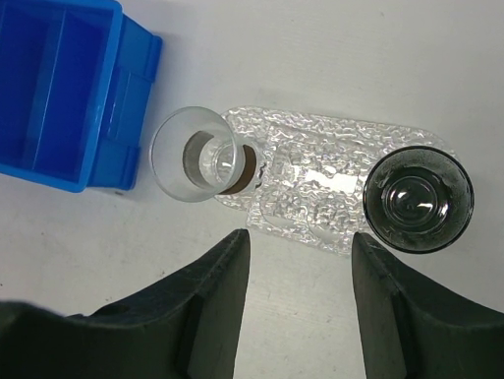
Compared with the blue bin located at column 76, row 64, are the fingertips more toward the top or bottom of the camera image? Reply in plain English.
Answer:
The fingertips are closer to the bottom edge than the blue bin located at column 76, row 64.
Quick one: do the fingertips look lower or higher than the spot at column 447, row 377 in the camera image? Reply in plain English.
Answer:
In the camera image, the fingertips appear higher than the spot at column 447, row 377.
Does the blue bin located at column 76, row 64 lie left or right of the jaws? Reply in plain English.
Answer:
To line up with the blue bin located at column 76, row 64, the gripper must shift left.
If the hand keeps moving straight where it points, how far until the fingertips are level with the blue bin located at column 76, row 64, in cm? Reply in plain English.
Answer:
The forward offset of the blue bin located at column 76, row 64 from the gripper's fingertips along the gripper's axis is 32.4 centimetres.
